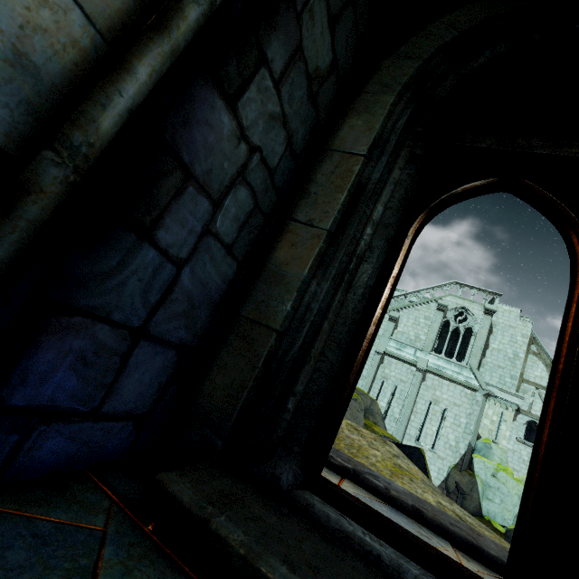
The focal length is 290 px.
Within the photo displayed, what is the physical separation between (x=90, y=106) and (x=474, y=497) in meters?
24.4

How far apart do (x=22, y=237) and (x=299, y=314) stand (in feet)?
4.18

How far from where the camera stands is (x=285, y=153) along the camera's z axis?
1.81 metres

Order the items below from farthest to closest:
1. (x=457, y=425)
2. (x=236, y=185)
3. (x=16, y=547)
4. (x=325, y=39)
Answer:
(x=457, y=425)
(x=325, y=39)
(x=236, y=185)
(x=16, y=547)

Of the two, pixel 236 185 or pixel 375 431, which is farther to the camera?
pixel 375 431

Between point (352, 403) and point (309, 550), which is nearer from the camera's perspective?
point (309, 550)

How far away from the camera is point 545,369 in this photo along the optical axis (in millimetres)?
23016

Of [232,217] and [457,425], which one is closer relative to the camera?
[232,217]

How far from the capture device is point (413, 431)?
66.4 feet

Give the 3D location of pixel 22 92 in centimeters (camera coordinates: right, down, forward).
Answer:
(-59, -43, 64)

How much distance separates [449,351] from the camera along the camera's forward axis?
28.0 metres

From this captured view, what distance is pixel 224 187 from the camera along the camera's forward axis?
57.2 inches

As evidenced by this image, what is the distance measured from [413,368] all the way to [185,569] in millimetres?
23497

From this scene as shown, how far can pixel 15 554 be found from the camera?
0.79 m

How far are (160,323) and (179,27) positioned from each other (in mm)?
1103

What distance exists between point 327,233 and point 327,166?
1.85 feet

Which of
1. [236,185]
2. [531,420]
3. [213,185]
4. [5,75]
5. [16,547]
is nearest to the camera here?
[5,75]

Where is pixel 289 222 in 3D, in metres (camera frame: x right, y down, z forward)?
(0.00, -0.46, 1.97)

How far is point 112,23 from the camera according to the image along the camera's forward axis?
0.74 metres

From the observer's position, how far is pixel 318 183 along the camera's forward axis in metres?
2.04

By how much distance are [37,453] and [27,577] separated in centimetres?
42

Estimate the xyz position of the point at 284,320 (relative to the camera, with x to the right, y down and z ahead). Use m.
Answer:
(-0.03, 0.18, 1.71)

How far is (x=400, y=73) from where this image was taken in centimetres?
225
